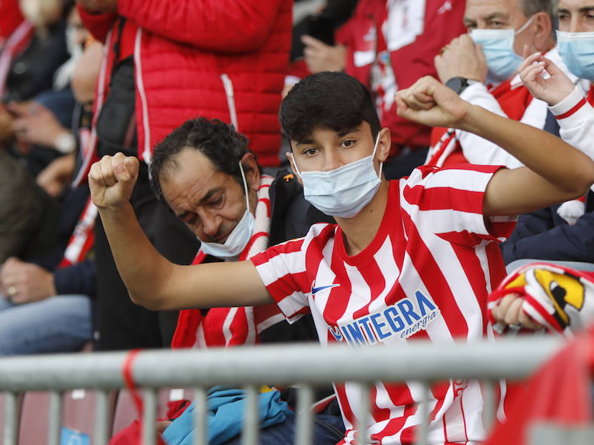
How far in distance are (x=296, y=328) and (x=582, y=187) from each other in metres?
2.11

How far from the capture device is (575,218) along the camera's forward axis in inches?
363

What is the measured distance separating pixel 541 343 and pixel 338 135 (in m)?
3.03

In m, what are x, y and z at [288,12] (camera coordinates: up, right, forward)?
(0.83, -0.03, 10.41)

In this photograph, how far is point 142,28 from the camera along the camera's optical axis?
10015 millimetres

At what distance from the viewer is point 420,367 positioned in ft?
13.2

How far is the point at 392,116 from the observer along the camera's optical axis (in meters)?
11.6

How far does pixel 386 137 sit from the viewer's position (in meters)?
7.02

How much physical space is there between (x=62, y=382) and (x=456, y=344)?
1202mm

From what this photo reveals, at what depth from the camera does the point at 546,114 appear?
948cm

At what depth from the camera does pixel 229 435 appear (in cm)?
750

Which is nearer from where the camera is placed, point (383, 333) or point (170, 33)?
point (383, 333)

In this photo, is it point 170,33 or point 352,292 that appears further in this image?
point 170,33

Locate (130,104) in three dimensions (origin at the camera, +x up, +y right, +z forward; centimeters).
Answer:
(45, -64, 1003)

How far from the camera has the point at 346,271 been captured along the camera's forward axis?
22.7 feet

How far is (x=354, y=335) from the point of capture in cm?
680

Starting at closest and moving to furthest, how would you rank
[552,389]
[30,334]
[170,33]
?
[552,389]
[170,33]
[30,334]

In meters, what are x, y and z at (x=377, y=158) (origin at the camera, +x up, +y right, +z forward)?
(0.17, 0.21, 6.97)

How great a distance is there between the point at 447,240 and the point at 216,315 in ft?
5.07

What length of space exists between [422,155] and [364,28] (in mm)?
1685

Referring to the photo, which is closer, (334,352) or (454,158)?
(334,352)

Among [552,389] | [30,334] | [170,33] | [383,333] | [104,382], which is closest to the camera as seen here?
[552,389]

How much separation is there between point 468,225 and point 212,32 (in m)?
3.23
